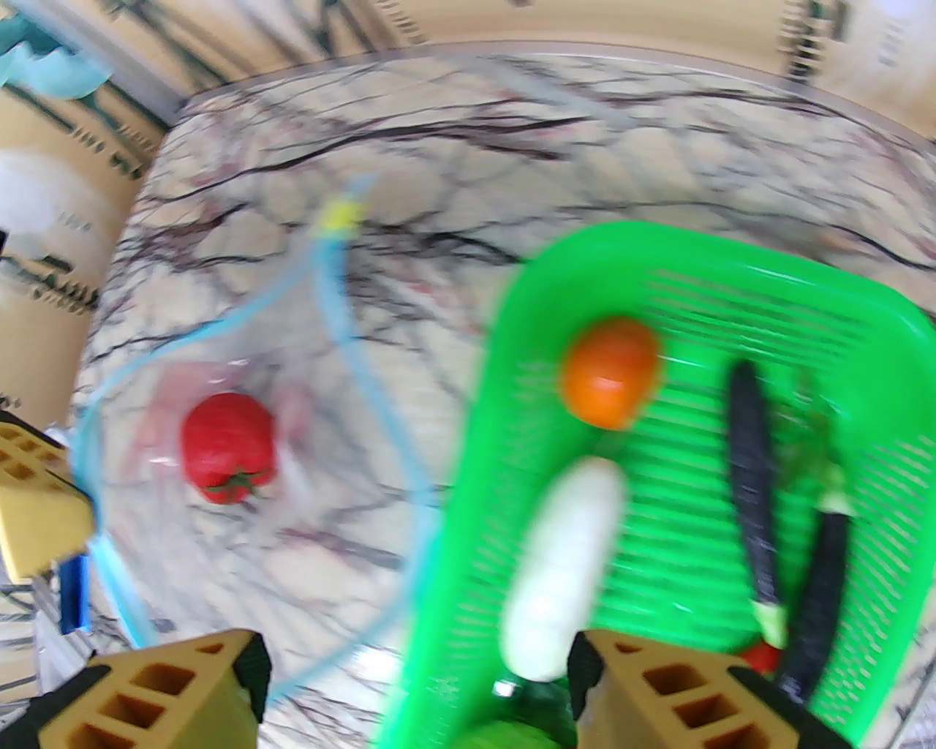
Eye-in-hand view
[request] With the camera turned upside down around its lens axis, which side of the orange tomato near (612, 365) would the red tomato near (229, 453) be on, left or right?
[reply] Right.
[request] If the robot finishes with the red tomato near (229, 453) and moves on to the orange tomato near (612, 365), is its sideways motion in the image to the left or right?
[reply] Right.
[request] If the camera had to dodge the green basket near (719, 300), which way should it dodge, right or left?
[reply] Left.
